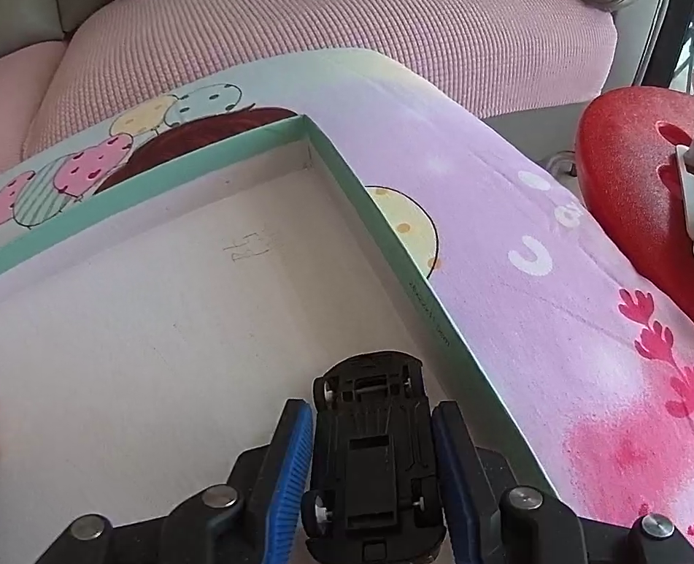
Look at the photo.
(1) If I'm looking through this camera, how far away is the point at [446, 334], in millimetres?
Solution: 136 millimetres
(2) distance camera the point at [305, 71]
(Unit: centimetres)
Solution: 30.3 centimetres
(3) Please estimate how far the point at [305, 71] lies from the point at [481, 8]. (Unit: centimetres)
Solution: 29.2 centimetres
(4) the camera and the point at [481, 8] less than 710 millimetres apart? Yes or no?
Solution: Yes
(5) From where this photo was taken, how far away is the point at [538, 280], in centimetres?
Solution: 17.2 centimetres
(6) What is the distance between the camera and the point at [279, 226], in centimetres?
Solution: 19.9 centimetres
